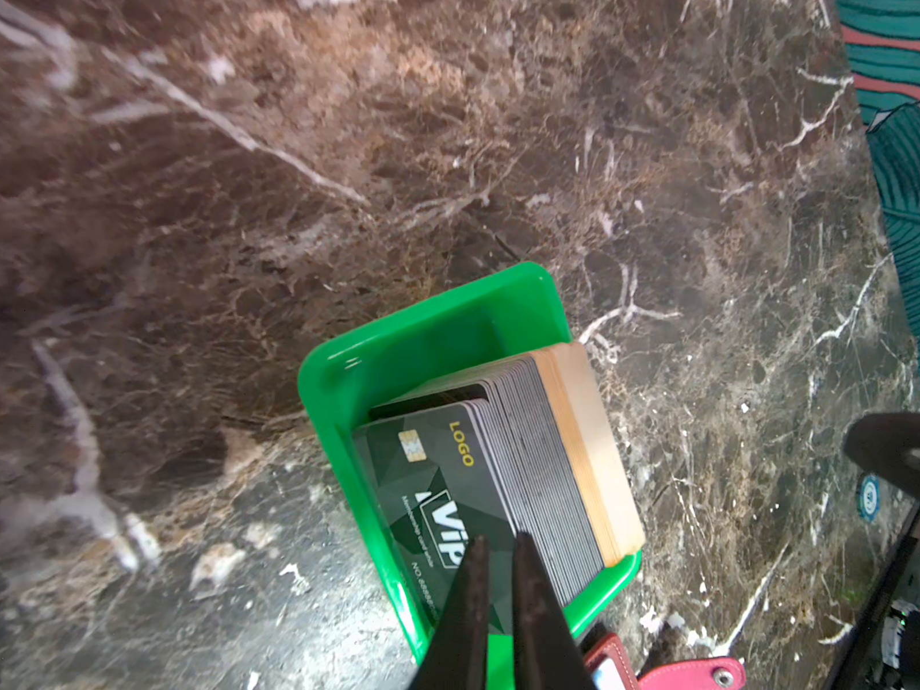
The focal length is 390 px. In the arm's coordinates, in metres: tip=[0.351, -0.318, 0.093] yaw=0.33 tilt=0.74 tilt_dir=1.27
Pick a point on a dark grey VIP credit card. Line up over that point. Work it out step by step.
Dark grey VIP credit card: at (426, 449)
Where the gripper would land: (425, 499)
Offset right in the picture ~ -0.001 m
Offset up in the picture ~ 0.017 m
Picture right, in the arm's axes = (cos(yaw), sin(yaw)) = (cos(0.33), sin(0.33)) = (0.946, 0.324)
Picture up, in the arm's axes = (-sin(yaw), cos(yaw)) = (-0.324, 0.946)
Move = offset right * picture right + offset up * picture up = -0.001 * (0.946, 0.324) + 0.017 * (-0.324, 0.946) = (-0.006, 0.016) m
Target = tip + move = (0.351, -0.318) + (-0.006, 0.016) = (0.345, -0.302) m
Length of the move = sqrt((-0.006)**2 + 0.016**2) = 0.017 m
Already lined up (within 0.02 m)? 0.017 < 0.02, so yes
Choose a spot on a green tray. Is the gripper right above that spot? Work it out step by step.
Green tray: at (365, 375)
Where the gripper would land: (425, 499)
Offset right in the picture ~ -0.017 m
Offset up in the picture ~ 0.042 m
Picture right, in the arm's axes = (cos(yaw), sin(yaw)) = (cos(0.33), sin(0.33)) = (0.946, 0.324)
Picture up, in the arm's axes = (-sin(yaw), cos(yaw)) = (-0.324, 0.946)
Move = offset right * picture right + offset up * picture up = -0.017 * (0.946, 0.324) + 0.042 * (-0.324, 0.946) = (-0.030, 0.034) m
Target = tip + move = (0.351, -0.318) + (-0.030, 0.034) = (0.321, -0.284) m
Length of the move = sqrt((-0.030)**2 + 0.034**2) = 0.045 m
Lined up (within 0.02 m)? 0.045 >= 0.02, so no
